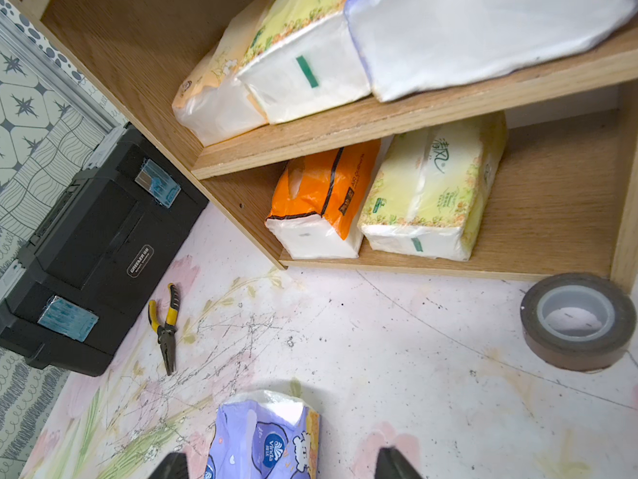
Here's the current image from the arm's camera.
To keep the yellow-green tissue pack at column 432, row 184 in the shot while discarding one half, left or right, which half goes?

Left

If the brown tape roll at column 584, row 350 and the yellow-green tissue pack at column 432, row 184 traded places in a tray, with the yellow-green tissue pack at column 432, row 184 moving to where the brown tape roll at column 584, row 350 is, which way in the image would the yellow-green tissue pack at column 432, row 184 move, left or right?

Right

